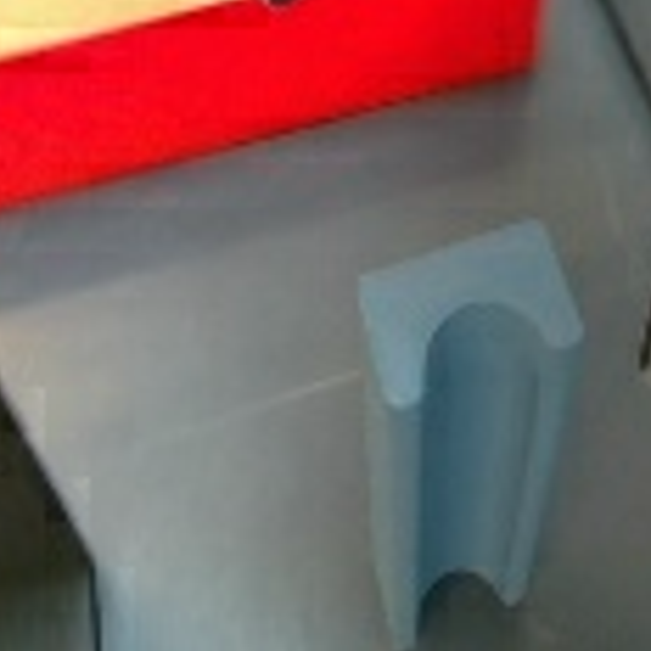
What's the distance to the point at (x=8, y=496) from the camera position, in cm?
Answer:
21.5cm
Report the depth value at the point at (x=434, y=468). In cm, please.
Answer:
20.2cm
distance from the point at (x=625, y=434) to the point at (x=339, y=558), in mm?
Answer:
91mm
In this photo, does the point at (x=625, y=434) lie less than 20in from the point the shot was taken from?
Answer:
yep
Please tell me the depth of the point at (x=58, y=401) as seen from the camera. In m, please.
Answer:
0.282m
